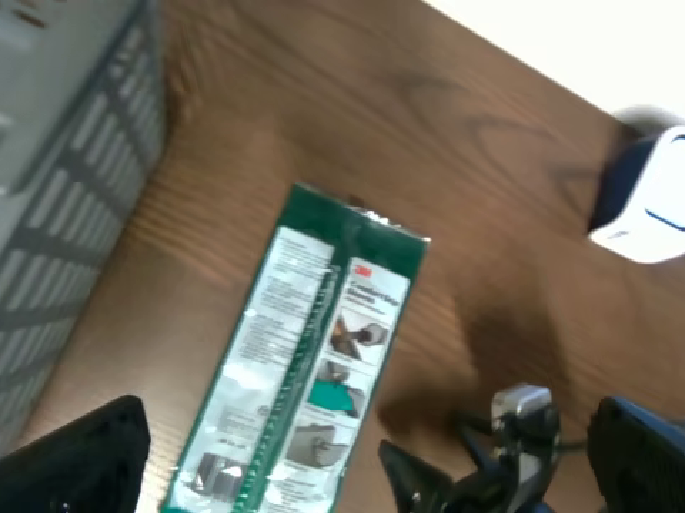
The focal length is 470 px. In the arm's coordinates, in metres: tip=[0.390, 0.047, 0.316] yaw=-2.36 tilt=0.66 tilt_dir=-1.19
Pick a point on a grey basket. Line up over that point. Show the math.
Grey basket: pixel (7, 214)
Where the gripper would land: (256, 347)
Error right in the picture ≈ -0.089 m
Error up in the picture ≈ 0.050 m
Picture right, in the arm's axes = (cos(yaw), sin(yaw)) = (cos(-2.36), sin(-2.36)) = (-0.710, -0.704)
Picture up, in the arm's axes = (-sin(yaw), cos(yaw)) = (0.704, -0.710)
Move = error right * picture right + error up * picture up = -0.089 * (-0.710, -0.704) + 0.050 * (0.704, -0.710) = (0.098, 0.027) m
Target = tip + move = (0.390, 0.047) + (0.098, 0.027) = (0.488, 0.074) m
Length of the move = sqrt(0.098^2 + 0.027^2) = 0.102 m
Lined up to begin with (within 0.02 m)? 0.102 >= 0.02, so no
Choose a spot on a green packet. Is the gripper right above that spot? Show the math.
Green packet: pixel (270, 446)
Where the gripper would land: (256, 347)
Error right in the picture ≈ 0.014 m
Error up in the picture ≈ -0.082 m
Picture right, in the arm's axes = (cos(yaw), sin(yaw)) = (cos(-2.36), sin(-2.36)) = (-0.710, -0.704)
Picture up, in the arm's axes = (-sin(yaw), cos(yaw)) = (0.704, -0.710)
Move = error right * picture right + error up * picture up = 0.014 * (-0.710, -0.704) + (-0.082) * (0.704, -0.710) = (-0.068, 0.048) m
Target = tip + move = (0.390, 0.047) + (-0.068, 0.048) = (0.322, 0.095) m
Length of the move = sqrt((-0.068)^2 + 0.048^2) = 0.083 m
Lined up (within 0.02 m)? 0.083 >= 0.02, so no
